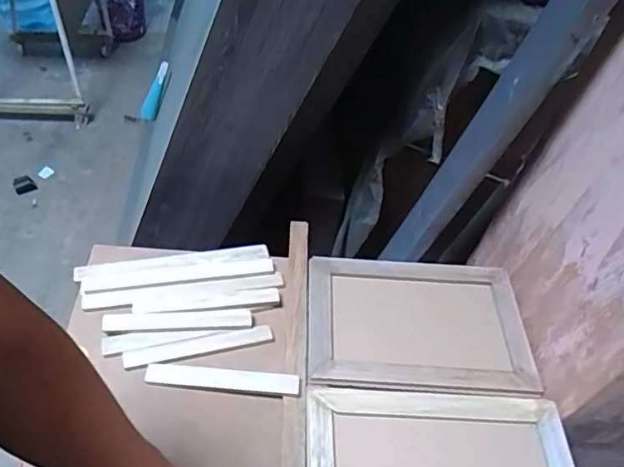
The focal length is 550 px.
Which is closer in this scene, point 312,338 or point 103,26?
point 312,338

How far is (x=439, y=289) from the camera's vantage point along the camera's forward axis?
0.84 metres

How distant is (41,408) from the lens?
38.7 cm

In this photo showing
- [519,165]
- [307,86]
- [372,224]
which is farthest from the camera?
[372,224]

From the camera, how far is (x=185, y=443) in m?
0.65

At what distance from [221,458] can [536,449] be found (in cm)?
37.1

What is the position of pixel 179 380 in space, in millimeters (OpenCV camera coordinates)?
(-177, 196, 703)

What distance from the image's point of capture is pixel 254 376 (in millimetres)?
707

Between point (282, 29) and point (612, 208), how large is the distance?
1.417ft

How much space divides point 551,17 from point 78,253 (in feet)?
5.16

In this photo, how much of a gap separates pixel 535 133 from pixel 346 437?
23.16 inches

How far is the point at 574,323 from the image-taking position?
708mm

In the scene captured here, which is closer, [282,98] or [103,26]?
[282,98]

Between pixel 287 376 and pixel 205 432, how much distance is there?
12.8cm

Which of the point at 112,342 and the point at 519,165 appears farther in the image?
the point at 519,165

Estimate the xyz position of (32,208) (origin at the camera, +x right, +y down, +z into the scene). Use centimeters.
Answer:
(-103.2, -9.3, 192.3)

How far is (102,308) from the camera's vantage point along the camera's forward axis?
748 mm

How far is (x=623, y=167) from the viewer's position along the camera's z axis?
26.38 inches

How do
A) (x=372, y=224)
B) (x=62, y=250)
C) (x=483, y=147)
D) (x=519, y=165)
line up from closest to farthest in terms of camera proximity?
1. (x=483, y=147)
2. (x=519, y=165)
3. (x=372, y=224)
4. (x=62, y=250)

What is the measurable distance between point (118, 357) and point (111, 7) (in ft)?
7.52

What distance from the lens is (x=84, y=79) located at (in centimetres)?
240.6

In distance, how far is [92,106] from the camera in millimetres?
2313

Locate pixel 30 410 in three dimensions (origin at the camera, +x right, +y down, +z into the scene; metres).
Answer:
(-0.211, 0.133, 0.382)
